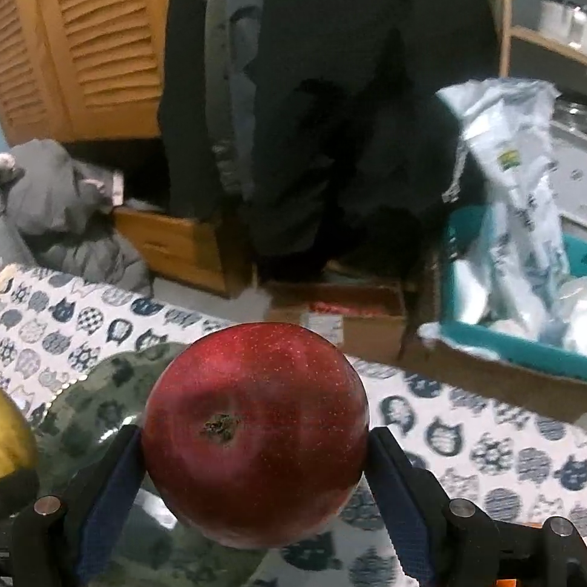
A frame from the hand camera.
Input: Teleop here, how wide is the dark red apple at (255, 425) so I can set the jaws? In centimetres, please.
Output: 6.2 centimetres
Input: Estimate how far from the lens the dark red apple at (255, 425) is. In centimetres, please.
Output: 8.7 centimetres
